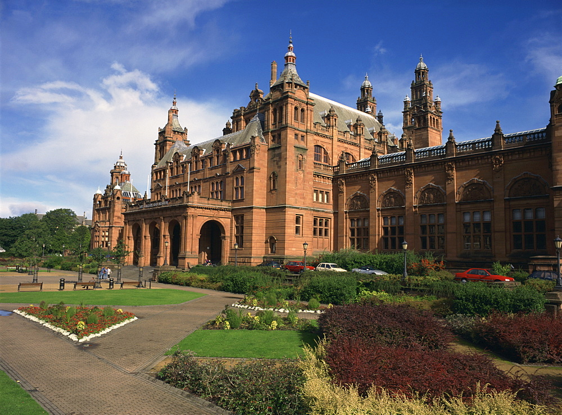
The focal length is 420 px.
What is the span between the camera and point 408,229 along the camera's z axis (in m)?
41.2

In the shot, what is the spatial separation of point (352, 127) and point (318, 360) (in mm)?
50591

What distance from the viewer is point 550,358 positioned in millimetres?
12672

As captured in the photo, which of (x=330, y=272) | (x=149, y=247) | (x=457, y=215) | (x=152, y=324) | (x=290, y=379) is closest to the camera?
(x=290, y=379)

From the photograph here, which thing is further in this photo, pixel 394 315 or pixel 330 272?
pixel 330 272

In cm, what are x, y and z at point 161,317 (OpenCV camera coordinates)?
(-573, 526, 1994)

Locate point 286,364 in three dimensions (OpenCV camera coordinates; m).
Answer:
(0.15, 4.00, 10.60)

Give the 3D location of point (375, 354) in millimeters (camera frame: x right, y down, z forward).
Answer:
(2165, 3386, 9555)

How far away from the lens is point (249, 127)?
52.5m

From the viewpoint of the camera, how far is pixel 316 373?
9.16 metres

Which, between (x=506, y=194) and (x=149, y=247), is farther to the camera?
(x=149, y=247)

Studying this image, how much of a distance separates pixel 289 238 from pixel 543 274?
80.2 feet

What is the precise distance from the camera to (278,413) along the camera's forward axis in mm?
8453

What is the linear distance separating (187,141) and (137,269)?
28.7 metres

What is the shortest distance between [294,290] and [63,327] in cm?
1359

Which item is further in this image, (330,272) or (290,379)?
(330,272)

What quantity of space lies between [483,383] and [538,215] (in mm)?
29741

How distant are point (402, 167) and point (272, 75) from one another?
25.9 metres

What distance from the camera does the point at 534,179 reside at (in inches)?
1304

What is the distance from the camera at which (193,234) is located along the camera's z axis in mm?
47812

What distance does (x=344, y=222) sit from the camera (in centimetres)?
4803

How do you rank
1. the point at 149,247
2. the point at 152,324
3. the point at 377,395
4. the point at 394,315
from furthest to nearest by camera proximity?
the point at 149,247, the point at 152,324, the point at 394,315, the point at 377,395

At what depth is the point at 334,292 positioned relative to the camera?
23.5 metres
